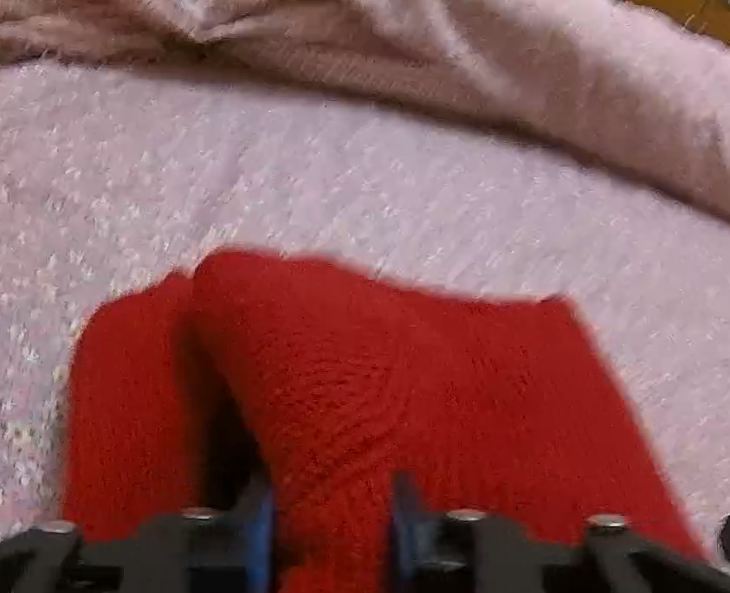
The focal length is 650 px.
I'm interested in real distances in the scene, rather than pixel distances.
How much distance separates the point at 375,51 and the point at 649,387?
375 millimetres

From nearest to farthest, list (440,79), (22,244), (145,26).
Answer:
(22,244)
(145,26)
(440,79)

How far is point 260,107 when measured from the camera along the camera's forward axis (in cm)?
52.9

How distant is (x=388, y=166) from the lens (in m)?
0.520

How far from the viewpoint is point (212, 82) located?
542 millimetres

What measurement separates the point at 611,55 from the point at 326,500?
620 mm

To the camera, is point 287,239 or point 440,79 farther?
point 440,79

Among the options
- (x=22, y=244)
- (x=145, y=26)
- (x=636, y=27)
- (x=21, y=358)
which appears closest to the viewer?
(x=21, y=358)

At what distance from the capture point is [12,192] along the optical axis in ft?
1.135

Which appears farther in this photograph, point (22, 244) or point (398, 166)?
point (398, 166)

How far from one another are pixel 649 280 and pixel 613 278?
51 millimetres

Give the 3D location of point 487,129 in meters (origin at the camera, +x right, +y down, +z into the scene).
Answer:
(0.129, -0.176, 0.659)

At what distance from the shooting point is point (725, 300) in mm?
560

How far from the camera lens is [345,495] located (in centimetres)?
13.2

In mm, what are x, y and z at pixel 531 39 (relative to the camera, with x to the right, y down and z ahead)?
(163, -252, 586)

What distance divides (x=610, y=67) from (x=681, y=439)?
40.4 cm

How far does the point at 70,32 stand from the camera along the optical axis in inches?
19.05

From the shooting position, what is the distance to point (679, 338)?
478mm

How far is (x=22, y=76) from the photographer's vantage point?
0.455 meters

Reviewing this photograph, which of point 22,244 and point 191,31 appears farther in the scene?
point 191,31

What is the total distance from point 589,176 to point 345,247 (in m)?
0.365

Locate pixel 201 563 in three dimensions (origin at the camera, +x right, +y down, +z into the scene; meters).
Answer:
(-0.025, 0.041, 0.091)

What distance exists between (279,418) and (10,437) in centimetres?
14.9
